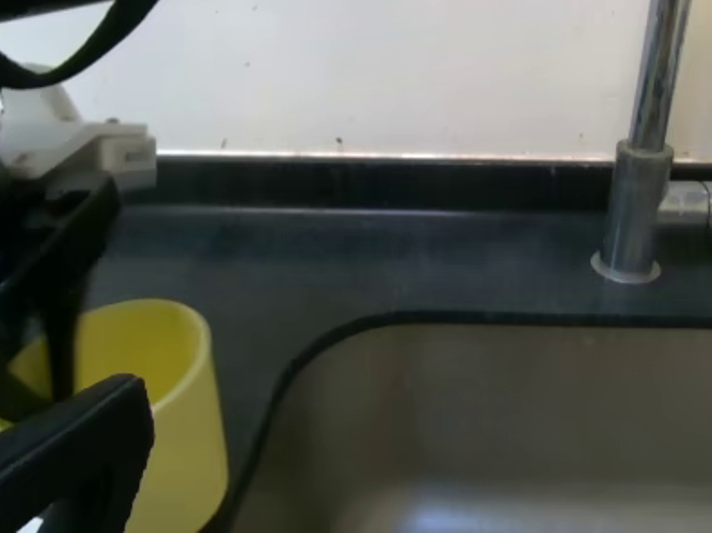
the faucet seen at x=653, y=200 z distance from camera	16.0 inches
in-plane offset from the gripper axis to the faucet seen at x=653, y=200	5.5 inches to the right, then 4.4 inches down
